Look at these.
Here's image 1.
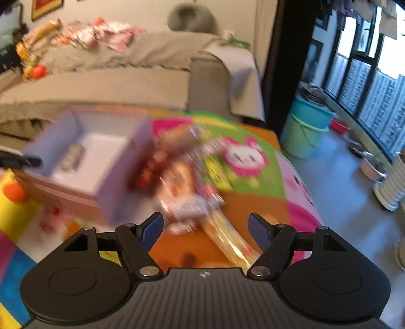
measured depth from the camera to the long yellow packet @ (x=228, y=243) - 208 millimeters.
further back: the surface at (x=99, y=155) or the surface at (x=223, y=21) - The surface at (x=223, y=21).
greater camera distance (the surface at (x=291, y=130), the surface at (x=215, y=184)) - The surface at (x=291, y=130).
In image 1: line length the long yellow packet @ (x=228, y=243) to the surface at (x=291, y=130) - 1338 millimeters.
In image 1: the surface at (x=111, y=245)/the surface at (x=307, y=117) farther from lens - The surface at (x=307, y=117).
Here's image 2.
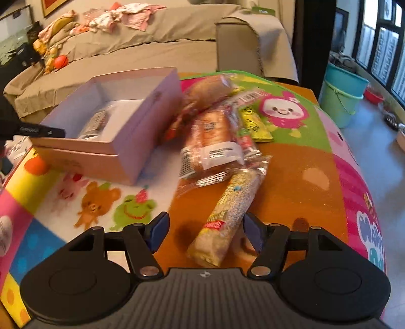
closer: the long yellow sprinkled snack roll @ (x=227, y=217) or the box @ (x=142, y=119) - The long yellow sprinkled snack roll.
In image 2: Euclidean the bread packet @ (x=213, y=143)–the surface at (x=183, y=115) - 71 millimeters.
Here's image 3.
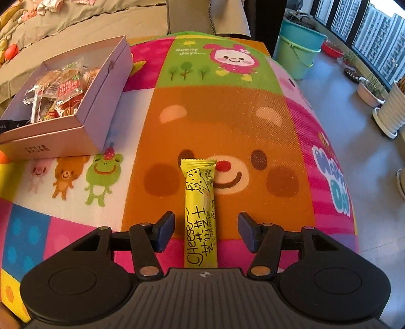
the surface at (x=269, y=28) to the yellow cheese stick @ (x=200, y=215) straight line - 1328 millimeters.
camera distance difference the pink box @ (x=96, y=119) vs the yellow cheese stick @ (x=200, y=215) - 30 millimeters.
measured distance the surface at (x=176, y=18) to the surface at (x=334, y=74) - 1775 millimeters.
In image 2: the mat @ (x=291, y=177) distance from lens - 202 millimeters.
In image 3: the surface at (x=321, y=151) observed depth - 227 millimeters.
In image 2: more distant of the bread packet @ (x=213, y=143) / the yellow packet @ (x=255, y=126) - The yellow packet.
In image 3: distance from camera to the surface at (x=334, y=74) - 1428 millimeters.
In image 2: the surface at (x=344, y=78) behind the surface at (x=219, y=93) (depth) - 590 millimeters.
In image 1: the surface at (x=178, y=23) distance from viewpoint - 1090 millimeters.
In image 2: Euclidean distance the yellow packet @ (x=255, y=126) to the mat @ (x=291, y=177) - 85 millimeters.
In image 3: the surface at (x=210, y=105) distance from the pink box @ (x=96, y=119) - 144 millimeters.
